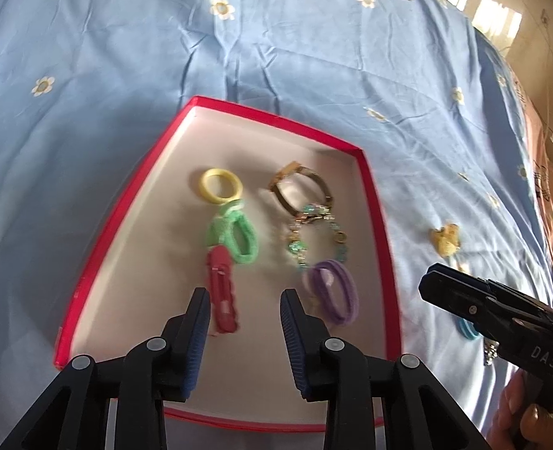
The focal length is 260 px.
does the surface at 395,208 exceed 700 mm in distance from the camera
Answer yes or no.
no
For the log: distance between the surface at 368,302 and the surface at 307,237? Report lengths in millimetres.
approximately 76 mm
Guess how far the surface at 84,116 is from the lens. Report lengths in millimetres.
approximately 245 mm
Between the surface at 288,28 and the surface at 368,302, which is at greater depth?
the surface at 288,28
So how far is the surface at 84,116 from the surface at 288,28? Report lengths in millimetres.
approximately 371 mm
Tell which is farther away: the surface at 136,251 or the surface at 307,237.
the surface at 307,237
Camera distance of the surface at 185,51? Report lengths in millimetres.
approximately 326 mm
